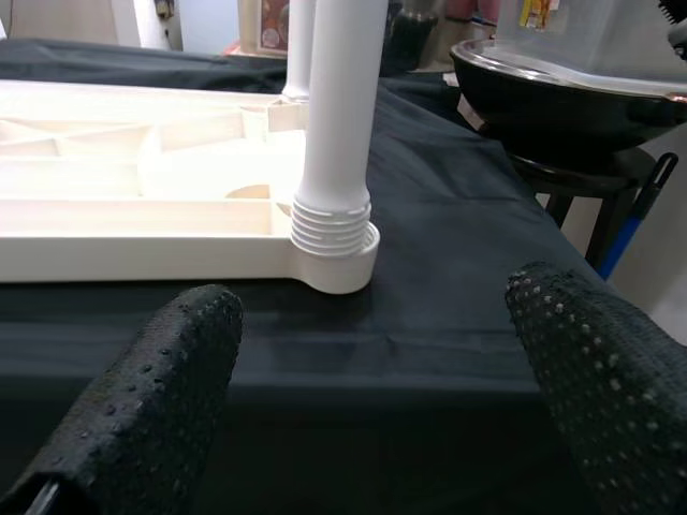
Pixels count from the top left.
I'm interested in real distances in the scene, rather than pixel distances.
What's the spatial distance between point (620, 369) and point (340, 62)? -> 21.4 centimeters
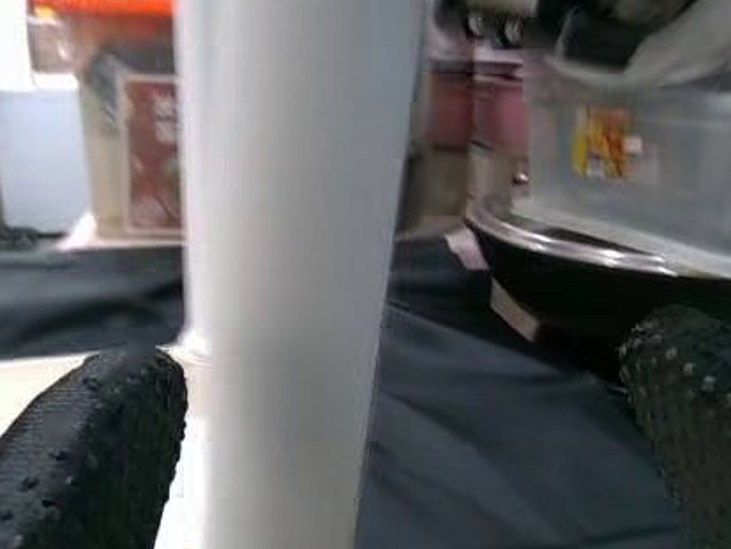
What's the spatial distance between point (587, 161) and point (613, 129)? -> 4.7 centimeters
